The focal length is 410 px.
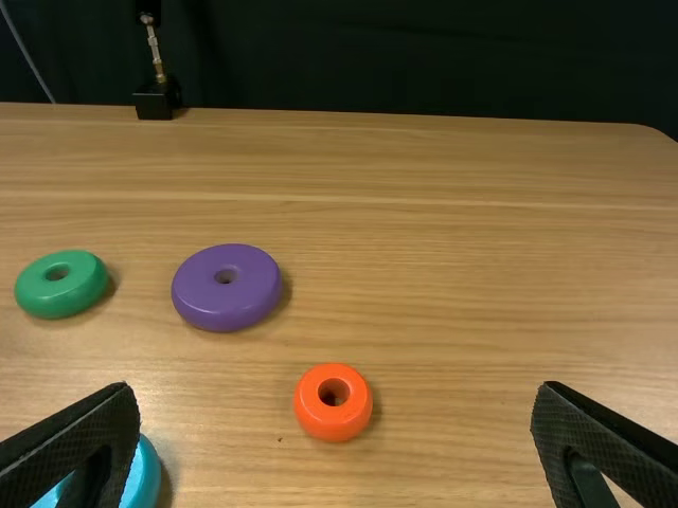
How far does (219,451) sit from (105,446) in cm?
15.0

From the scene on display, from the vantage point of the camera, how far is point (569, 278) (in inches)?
13.01

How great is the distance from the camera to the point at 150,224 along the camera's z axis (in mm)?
368

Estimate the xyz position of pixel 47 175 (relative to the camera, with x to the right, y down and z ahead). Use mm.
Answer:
(-302, -86, 432)

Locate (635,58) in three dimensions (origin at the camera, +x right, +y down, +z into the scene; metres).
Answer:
(0.442, -0.288, 0.593)

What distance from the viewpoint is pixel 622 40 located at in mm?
581

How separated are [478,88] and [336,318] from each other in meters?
0.513

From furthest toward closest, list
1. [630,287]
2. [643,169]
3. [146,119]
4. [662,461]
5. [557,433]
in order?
[146,119] > [643,169] > [630,287] > [557,433] > [662,461]

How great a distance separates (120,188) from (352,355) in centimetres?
30.1

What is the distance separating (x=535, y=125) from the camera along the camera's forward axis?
0.573 meters

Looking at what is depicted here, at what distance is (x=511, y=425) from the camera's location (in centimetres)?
23.3

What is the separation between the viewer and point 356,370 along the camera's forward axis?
0.770ft

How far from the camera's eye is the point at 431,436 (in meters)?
0.226

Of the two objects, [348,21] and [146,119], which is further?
[348,21]

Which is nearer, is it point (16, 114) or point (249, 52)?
point (16, 114)

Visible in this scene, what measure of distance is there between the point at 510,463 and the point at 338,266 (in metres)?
0.179

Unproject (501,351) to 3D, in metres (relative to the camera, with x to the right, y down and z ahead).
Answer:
(0.113, 0.064, 0.273)

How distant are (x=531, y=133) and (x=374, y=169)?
24.9cm

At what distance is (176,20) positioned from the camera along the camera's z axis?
61.7cm

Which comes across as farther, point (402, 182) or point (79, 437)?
point (402, 182)

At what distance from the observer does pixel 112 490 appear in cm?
8.5

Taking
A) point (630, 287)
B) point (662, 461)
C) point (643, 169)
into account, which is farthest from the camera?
point (643, 169)

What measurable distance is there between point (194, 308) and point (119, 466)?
7.32 inches
